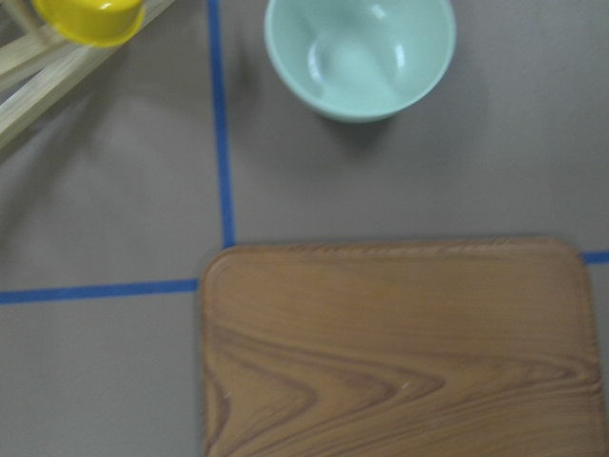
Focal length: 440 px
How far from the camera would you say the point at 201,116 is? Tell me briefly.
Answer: Looks like 36.4 centimetres.
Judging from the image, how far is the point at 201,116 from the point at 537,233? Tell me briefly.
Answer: Close to 28.8 centimetres.
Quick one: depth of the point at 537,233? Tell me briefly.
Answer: That's 35.4 centimetres.
